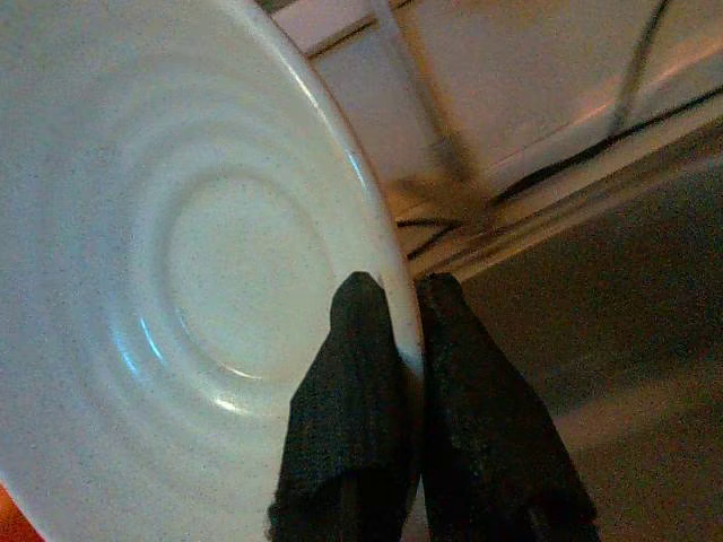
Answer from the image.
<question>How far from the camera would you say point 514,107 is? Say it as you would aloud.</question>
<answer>forty centimetres</answer>
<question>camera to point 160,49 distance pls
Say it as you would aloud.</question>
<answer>eleven centimetres</answer>
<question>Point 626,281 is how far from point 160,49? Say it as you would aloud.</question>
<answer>thirty-five centimetres</answer>
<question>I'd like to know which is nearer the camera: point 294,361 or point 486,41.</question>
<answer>point 294,361</answer>
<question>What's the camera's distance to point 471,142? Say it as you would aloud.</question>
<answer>forty-one centimetres</answer>
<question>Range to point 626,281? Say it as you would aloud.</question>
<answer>thirty-five centimetres</answer>
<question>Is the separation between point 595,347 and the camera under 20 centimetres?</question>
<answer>no</answer>
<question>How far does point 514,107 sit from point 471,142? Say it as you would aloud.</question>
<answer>five centimetres</answer>
